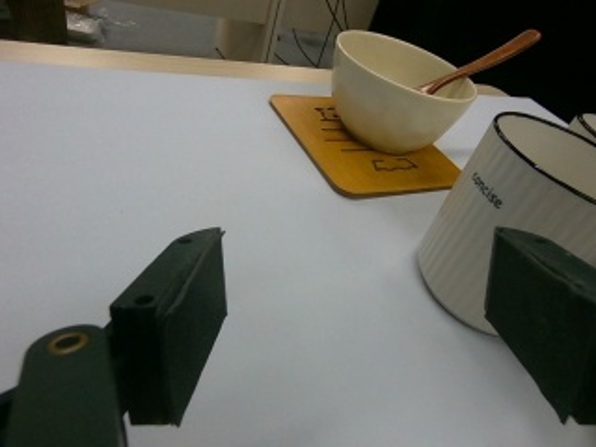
**How do the spot at [503, 32] and the white ribbed mug at pixel [528, 198] compare, which is closer to the camera?**
the white ribbed mug at pixel [528, 198]

**Does the spot at [522, 120] sit beyond the 0.3 metres mark from the camera?**
no

**Could you estimate how far the spot at [179, 36] is from the camera?**
2.111 metres

**nearer the camera? the spot at [110, 103] or the spot at [544, 267]**
the spot at [544, 267]

**Camera distance of the spot at [241, 136]?**
0.300 metres

**Tell me the distance between the camera and the spot at [13, 75].**
0.280 metres

